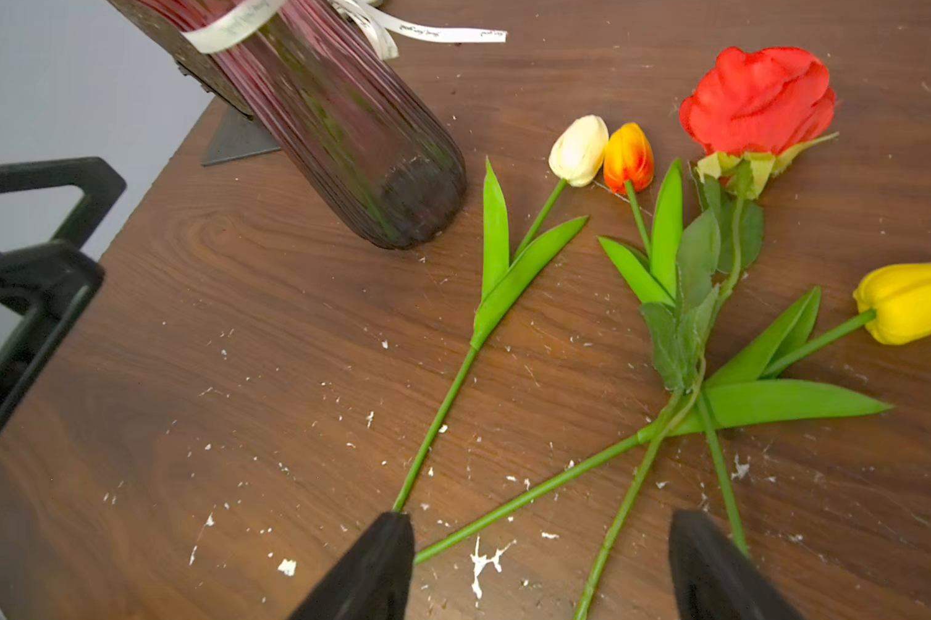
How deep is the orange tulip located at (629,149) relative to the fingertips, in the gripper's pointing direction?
22.5 cm forward.
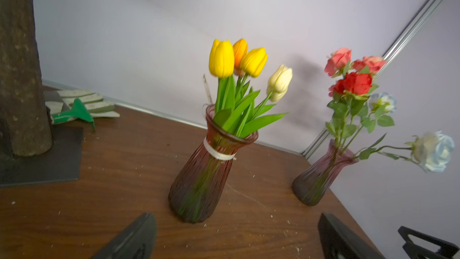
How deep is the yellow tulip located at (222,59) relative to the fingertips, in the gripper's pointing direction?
16.1 cm forward.
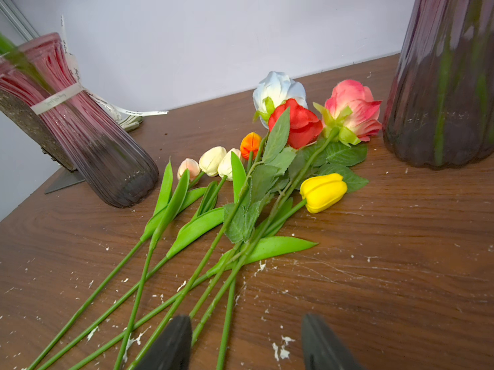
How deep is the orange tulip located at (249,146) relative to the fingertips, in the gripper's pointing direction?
25.1 cm forward.
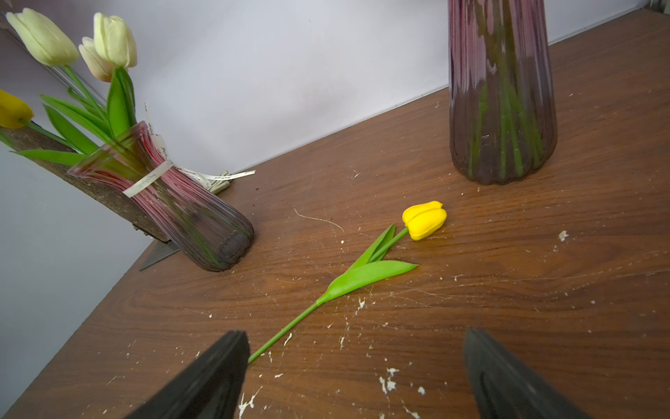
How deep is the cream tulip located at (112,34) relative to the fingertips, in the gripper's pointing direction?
24.3 cm forward.
